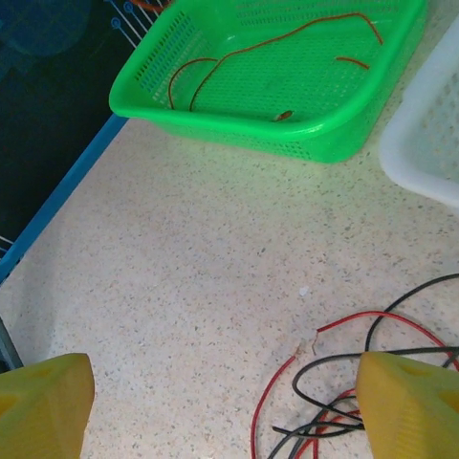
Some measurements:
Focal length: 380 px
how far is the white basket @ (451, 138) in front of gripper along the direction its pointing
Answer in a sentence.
Depth-wise, along the approach, the white basket @ (451, 138) lies in front of the fingers by 20.6 centimeters.
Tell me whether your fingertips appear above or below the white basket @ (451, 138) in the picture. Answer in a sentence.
The fingertips appear below the white basket @ (451, 138) in the picture.
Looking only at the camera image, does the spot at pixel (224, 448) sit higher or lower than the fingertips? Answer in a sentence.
The spot at pixel (224, 448) is lower in the camera image.
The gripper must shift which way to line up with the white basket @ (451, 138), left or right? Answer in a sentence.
With respect to the fingers, the white basket @ (451, 138) is located on the right.
